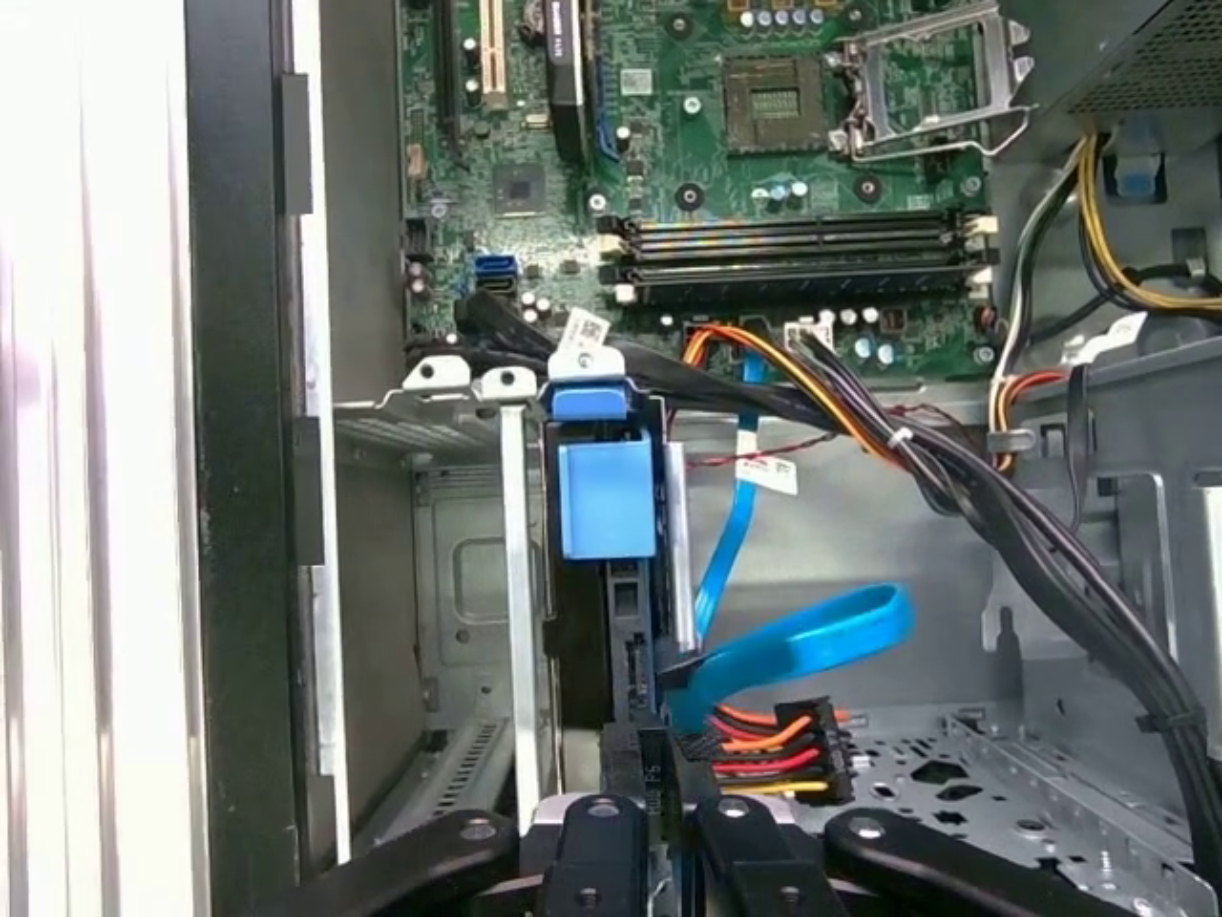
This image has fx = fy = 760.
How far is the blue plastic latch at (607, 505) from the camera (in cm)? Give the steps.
Real size ≈ 2.6 cm
Edge pixels: (604, 444), (610, 558)
Size in pixels = √((610 - 604)² + (558 - 444)²) = 114 px
Distance from the camera = focal length × real size / size in pixels = 760 × 2.6 / 114 = 17.3 cm
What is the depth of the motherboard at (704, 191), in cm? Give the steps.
Real size ≈ 24.4 cm
Edge pixels: (403, 191), (986, 191)
Size in pixels = 986 - 403 = 583 px
Distance from the camera = focal length × real size / size in pixels = 760 × 24.4 / 583 = 31.8 cm
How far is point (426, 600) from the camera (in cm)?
32.5
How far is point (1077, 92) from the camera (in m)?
0.273
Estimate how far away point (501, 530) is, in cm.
32.7
